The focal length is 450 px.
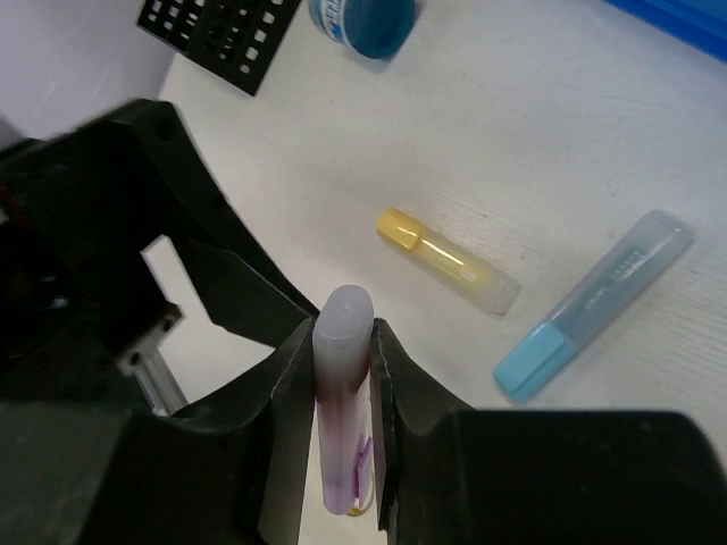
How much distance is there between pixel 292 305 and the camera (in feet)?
0.563

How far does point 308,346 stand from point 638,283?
17.2 centimetres

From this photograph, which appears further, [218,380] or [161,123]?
[218,380]

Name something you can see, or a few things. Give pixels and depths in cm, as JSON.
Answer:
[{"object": "purple highlighter", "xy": [343, 397], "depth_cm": 12.8}, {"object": "blue highlighter", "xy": [591, 307], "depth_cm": 21.7}, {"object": "yellow highlighter", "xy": [449, 259], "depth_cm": 28.0}]

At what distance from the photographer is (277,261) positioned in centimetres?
42.5

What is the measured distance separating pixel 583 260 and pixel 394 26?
24.7 centimetres

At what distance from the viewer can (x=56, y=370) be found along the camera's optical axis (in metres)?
0.143

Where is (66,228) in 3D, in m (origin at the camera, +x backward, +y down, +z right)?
(-0.138, -0.016, -0.094)

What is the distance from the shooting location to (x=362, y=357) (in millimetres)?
122

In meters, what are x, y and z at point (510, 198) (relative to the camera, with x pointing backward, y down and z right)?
(-0.275, -0.050, 0.091)

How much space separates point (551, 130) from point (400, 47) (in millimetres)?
171

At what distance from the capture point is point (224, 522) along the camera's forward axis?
0.053 m

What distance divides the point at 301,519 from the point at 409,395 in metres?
0.038

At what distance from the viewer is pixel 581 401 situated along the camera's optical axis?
0.733 feet

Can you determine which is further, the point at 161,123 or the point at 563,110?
the point at 563,110

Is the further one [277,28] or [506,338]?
[277,28]

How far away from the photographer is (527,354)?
0.230 m

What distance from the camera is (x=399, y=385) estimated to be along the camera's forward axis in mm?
90
